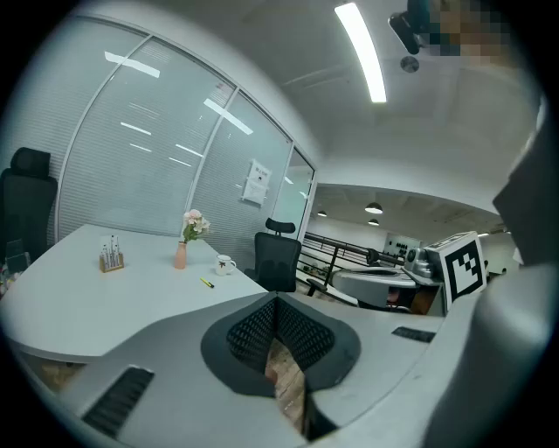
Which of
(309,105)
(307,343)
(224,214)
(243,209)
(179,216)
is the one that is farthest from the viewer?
(309,105)

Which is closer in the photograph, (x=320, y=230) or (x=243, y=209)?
(x=243, y=209)

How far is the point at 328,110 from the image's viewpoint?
1.997m

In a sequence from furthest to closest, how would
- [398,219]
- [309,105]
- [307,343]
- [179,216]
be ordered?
1. [398,219]
2. [309,105]
3. [179,216]
4. [307,343]

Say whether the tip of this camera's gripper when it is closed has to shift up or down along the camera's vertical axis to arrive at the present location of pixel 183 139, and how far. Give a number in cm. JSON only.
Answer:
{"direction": "up", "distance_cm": 76.4}

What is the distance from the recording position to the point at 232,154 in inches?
48.35

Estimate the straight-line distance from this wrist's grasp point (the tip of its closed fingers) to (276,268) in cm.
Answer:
122.7

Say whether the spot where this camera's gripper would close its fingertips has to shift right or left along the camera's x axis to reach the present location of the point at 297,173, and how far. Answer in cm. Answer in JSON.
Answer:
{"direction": "right", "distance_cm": 30.0}

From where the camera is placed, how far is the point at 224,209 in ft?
4.281

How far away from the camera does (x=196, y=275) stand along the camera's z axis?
0.550 m

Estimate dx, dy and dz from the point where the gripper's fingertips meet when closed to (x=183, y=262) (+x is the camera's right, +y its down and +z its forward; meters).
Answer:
(-0.487, 0.134, 0.449)

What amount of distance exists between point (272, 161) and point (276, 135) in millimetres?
396

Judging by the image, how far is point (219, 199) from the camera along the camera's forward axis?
1.239m

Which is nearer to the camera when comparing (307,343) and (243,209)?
(307,343)

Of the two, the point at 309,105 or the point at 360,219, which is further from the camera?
the point at 360,219

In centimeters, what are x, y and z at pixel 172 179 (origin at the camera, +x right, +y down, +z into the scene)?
(-87.7, -36.4, 87.0)

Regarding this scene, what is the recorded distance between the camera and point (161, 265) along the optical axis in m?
0.495

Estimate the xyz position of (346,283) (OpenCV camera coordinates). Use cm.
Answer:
(7.9, 7.1, 14.1)

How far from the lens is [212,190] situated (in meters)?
1.162

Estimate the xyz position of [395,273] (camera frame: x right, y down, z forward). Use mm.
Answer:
(159, 68, 142)

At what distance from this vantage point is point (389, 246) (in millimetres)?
3636

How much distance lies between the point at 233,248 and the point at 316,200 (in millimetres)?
3186

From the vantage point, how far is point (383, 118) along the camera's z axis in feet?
5.822

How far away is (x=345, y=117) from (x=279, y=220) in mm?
2500

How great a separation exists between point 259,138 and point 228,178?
0.662 meters

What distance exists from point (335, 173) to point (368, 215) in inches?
85.69

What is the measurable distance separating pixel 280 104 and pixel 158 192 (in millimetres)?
1903
